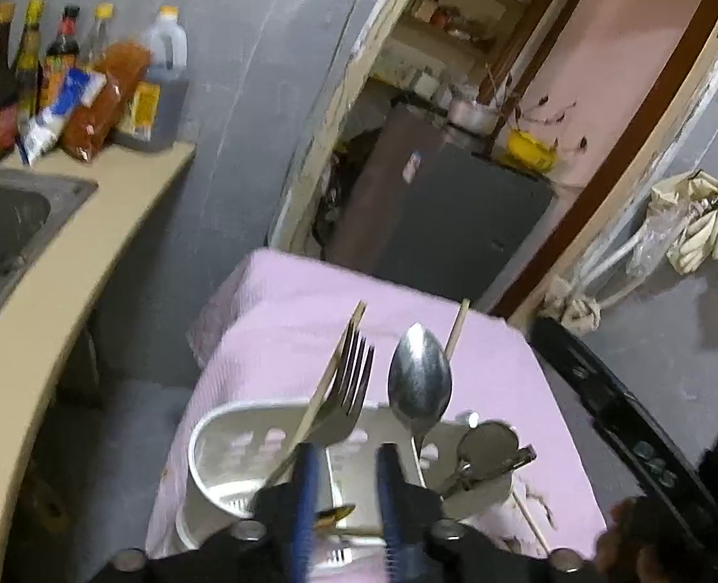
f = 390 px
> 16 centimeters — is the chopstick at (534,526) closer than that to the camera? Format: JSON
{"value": false}
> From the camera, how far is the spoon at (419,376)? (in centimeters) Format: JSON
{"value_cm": 20}
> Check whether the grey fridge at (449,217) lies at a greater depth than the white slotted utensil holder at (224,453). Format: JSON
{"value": true}
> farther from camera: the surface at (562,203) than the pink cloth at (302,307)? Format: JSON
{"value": true}
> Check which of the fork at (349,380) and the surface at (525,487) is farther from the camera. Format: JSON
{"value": "surface at (525,487)"}
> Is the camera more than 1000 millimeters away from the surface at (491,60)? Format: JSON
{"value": true}
